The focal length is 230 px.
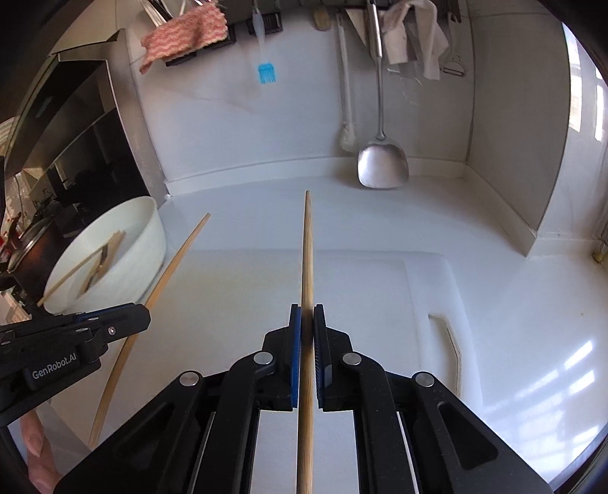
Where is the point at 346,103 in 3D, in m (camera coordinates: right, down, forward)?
(0.077, -0.295, 0.367)

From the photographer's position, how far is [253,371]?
70 mm

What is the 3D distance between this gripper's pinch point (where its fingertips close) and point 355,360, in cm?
5.6

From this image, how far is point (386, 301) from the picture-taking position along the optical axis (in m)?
0.22

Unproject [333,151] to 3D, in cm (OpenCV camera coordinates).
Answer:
(5.8, -22.1, 44.3)

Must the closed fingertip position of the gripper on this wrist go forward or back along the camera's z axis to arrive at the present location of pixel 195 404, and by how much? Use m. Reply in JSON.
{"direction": "back", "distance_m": 0.074}

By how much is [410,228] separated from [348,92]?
0.906 feet

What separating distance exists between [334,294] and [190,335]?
159mm

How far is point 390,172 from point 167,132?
49.5 cm

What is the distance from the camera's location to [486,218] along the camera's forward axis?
31.3cm

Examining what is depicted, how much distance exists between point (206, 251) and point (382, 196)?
300 millimetres

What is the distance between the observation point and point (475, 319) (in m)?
0.20

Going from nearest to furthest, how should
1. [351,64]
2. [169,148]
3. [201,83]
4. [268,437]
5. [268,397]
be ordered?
[268,397], [268,437], [351,64], [201,83], [169,148]

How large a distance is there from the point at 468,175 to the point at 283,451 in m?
0.56

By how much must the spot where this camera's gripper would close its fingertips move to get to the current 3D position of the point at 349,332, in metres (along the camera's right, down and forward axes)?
(0.038, 0.030, 0.072)

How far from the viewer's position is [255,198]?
1.403 feet

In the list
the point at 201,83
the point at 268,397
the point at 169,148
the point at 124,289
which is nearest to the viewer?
the point at 268,397

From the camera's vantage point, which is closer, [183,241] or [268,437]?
[268,437]

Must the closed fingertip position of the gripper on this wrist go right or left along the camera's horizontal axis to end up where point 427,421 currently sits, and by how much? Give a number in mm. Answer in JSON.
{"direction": "right", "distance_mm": 33}

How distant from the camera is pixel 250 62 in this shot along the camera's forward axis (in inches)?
12.53

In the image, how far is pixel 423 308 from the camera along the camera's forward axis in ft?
0.68

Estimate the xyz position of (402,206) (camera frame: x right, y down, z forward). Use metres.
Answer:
(0.159, -0.086, 0.353)

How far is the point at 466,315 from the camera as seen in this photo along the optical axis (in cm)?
20.1

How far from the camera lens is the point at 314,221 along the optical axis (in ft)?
1.14

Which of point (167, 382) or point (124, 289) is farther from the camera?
point (124, 289)

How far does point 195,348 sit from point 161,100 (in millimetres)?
521

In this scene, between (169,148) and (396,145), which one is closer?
(396,145)
